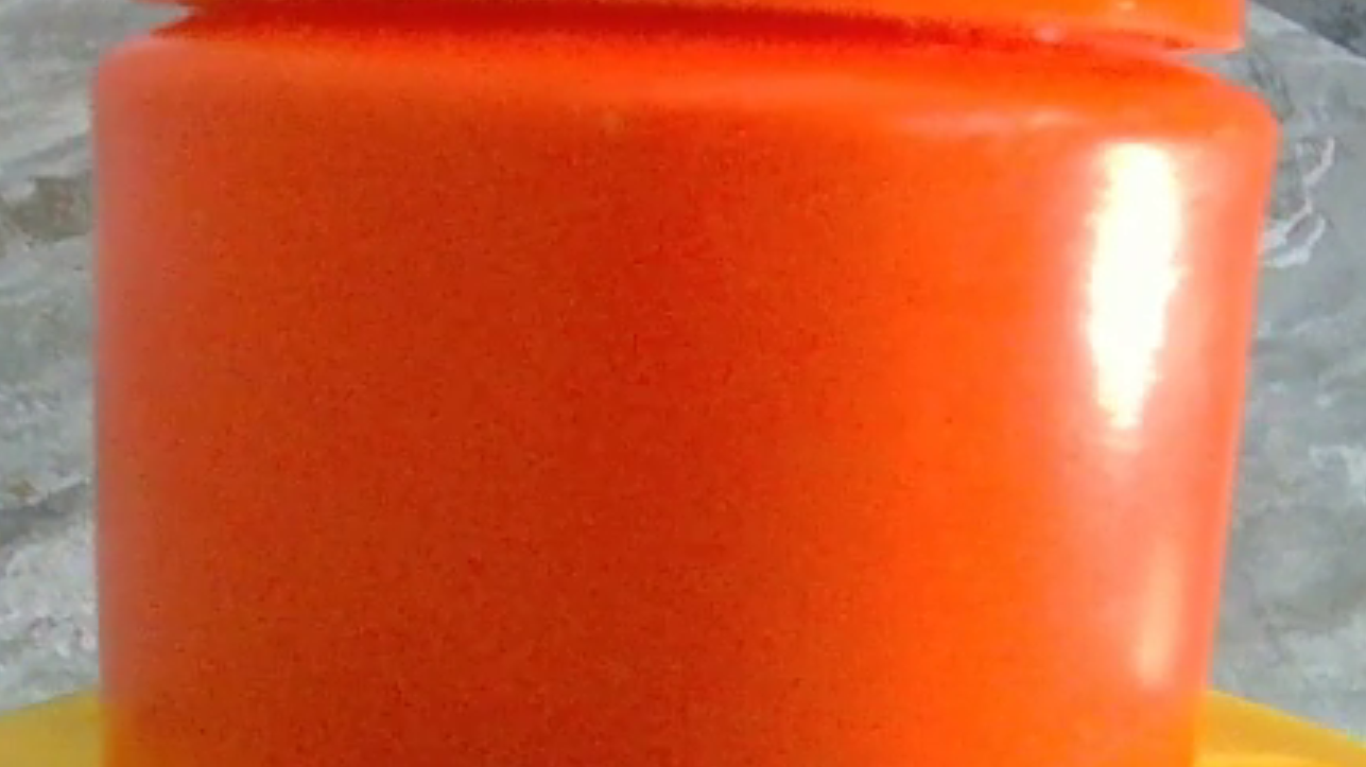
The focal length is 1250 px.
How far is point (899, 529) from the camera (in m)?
0.047
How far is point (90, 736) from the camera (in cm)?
7.4
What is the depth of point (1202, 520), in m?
0.056
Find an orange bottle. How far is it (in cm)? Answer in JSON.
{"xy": [686, 198], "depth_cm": 4.4}
